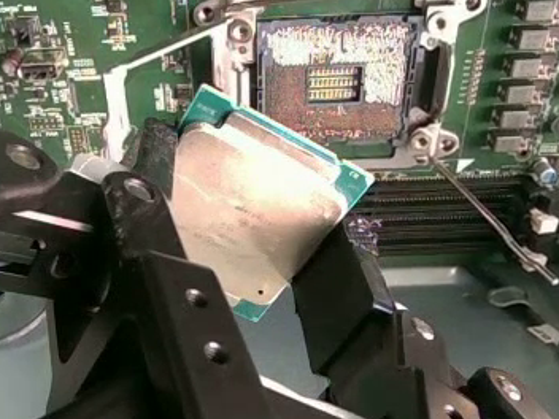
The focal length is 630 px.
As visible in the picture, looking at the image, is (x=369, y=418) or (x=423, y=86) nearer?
(x=369, y=418)

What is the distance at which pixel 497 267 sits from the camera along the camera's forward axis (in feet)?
0.979

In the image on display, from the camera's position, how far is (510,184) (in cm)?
27.5

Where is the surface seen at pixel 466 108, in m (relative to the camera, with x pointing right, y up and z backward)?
(0.072, 0.039, -0.255)

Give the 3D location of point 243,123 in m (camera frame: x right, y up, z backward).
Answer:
(-0.008, 0.019, -0.141)

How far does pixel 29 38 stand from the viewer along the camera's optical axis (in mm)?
223

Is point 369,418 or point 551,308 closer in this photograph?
point 369,418

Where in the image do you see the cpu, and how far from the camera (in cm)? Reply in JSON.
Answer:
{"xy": [256, 207], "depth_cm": 14.6}

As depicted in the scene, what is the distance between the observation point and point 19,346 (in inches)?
9.85

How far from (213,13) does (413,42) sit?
7.3 centimetres

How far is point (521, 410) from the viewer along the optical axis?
0.108 metres

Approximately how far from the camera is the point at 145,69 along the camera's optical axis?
0.771 ft

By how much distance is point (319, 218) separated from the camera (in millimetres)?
148

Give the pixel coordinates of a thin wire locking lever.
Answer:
(486,216)

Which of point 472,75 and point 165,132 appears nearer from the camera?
point 165,132

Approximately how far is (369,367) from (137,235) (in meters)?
0.049

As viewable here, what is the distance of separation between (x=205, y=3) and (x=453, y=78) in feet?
0.319

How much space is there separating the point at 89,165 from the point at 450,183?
7.34 inches

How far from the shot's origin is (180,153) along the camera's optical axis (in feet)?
0.456
